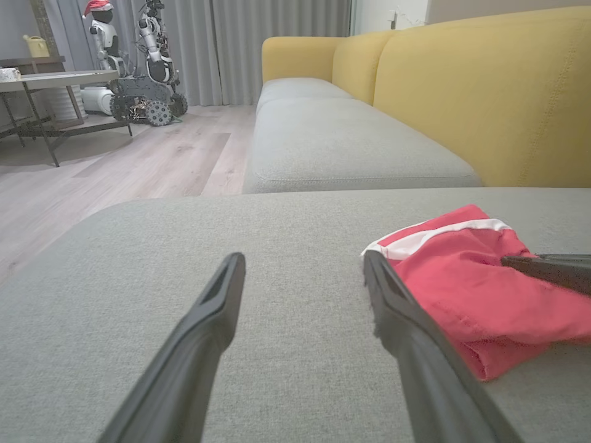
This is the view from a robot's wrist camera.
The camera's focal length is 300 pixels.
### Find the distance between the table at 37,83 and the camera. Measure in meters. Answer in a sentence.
The table at 37,83 appears at a camera distance of 1.560 m.

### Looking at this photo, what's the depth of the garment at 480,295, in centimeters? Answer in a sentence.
The garment at 480,295 is at a depth of 22.0 cm.

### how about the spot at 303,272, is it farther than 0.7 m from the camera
no

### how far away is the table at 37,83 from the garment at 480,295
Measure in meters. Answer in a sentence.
The distance from the garment at 480,295 to the table at 37,83 is 2.141 m.

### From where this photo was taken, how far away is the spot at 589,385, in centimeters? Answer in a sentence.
Seen from the camera, the spot at 589,385 lies at a depth of 19.8 cm.

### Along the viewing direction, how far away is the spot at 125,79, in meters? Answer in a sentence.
The spot at 125,79 lies at roughly 2.667 m from the camera.

